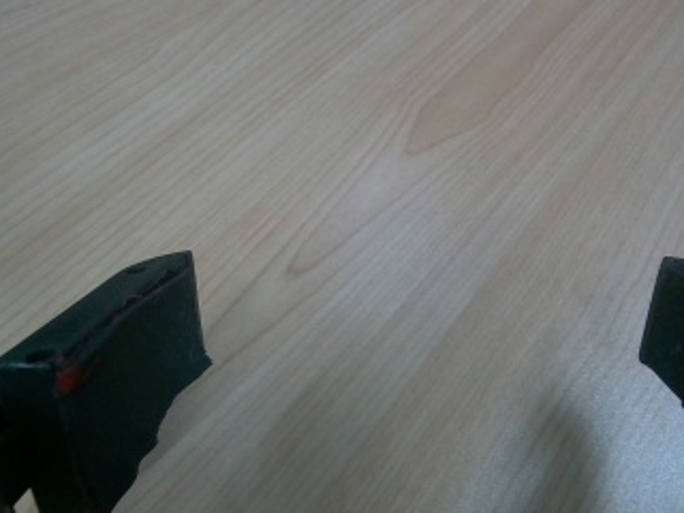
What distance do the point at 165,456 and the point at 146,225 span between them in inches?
2.94

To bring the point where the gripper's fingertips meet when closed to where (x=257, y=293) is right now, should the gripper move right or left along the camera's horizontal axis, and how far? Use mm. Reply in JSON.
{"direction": "left", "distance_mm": 43}

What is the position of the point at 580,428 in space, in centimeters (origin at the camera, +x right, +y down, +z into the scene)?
(5.6, 4.1, 10.5)

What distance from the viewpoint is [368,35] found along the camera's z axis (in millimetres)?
200

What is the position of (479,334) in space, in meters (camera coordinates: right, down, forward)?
(0.037, 0.021, 0.121)

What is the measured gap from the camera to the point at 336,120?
173 mm

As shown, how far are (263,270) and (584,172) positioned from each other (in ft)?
0.351

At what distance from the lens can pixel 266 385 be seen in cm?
12.1

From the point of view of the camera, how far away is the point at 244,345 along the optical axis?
128 millimetres

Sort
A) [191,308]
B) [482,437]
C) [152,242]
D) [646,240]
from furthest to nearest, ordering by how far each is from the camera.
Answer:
[152,242], [646,240], [482,437], [191,308]

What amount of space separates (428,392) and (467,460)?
0.059ft

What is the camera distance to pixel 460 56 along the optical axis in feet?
0.607

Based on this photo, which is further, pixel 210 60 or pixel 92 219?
pixel 210 60

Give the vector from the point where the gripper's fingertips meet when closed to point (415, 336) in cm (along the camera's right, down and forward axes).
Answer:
(0.1, 1.4, 1.1)

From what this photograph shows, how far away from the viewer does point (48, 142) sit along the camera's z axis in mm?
186

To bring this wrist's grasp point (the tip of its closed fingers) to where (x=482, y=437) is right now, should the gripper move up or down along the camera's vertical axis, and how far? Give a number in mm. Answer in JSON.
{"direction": "down", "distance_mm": 35}

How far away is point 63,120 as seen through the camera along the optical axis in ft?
0.632

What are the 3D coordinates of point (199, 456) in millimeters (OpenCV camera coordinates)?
(-34, 48, 114)

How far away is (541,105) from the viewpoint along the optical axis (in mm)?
164

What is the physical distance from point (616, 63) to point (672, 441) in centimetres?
14.2

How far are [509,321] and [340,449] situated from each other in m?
0.055

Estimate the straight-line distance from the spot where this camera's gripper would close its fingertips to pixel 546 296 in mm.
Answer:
40

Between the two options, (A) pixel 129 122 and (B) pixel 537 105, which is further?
(A) pixel 129 122

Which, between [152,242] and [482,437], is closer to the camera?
[482,437]

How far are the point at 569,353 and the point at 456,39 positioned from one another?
0.140 m

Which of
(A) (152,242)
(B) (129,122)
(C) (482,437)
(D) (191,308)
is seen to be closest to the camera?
(D) (191,308)

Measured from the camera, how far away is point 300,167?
0.532ft
